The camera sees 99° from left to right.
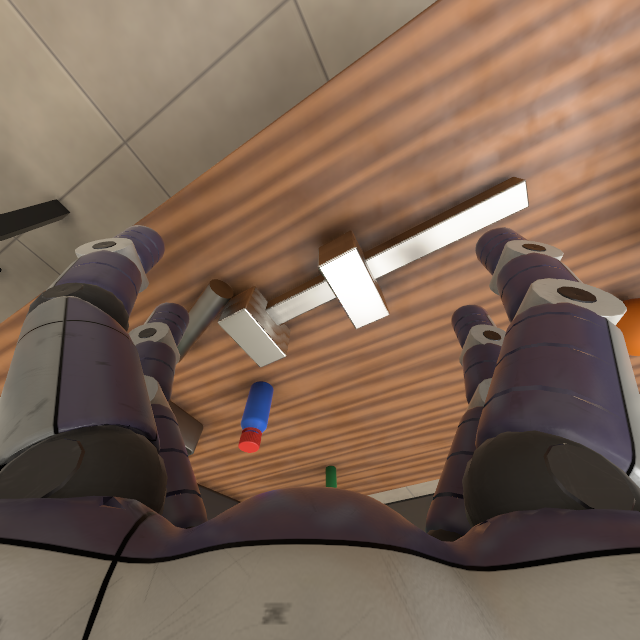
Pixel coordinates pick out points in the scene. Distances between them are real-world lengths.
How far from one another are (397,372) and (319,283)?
0.574ft

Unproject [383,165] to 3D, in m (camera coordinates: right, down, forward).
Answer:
(0.052, -0.126, 0.223)

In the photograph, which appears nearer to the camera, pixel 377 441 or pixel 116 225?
pixel 377 441

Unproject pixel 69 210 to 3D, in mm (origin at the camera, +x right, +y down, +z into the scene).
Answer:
(-861, -376, 937)

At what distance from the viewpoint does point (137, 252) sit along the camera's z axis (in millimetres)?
156

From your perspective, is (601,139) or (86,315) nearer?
(86,315)

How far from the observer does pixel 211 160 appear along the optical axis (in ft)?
2.780

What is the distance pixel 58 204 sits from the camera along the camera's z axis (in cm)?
91.3

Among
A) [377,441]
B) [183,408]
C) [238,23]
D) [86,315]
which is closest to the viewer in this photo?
[86,315]

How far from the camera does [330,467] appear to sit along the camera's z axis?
0.497m

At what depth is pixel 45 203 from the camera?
0.876m

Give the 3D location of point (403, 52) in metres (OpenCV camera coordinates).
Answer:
(0.056, -0.181, 0.184)

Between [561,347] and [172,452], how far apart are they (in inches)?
5.65

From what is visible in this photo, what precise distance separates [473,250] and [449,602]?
285 mm

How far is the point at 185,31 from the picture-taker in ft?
2.248

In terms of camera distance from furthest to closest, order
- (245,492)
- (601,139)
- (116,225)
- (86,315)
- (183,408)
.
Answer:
1. (116,225)
2. (245,492)
3. (183,408)
4. (601,139)
5. (86,315)

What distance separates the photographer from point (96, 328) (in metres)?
0.085

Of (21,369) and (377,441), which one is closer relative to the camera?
(21,369)

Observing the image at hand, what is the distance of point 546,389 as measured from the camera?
0.065 metres

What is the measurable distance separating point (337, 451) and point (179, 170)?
93.3 centimetres

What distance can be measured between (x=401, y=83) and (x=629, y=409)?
230 millimetres

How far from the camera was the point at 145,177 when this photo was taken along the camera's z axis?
87.6 centimetres

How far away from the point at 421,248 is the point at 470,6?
0.498ft
